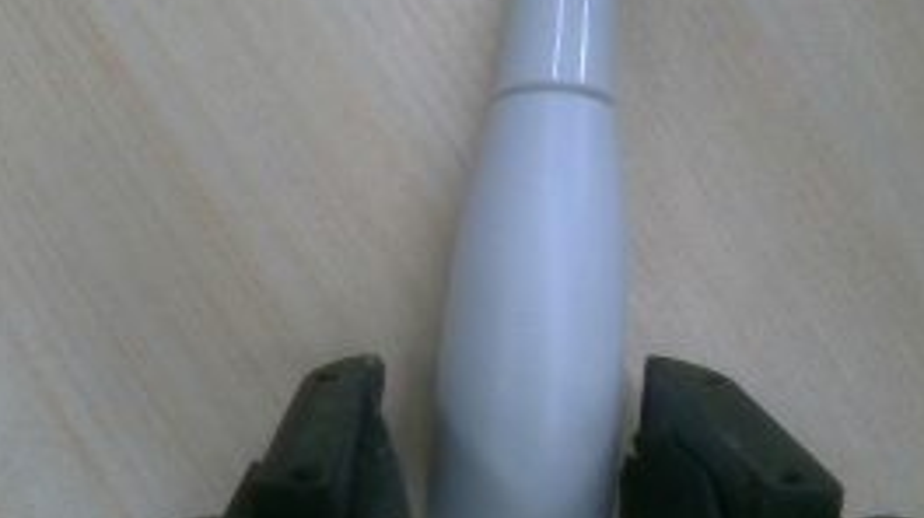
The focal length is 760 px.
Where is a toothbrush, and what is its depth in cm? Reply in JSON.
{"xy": [530, 379], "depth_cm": 8.6}
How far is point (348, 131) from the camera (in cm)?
11.2
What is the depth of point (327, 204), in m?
0.11
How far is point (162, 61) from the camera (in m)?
0.11
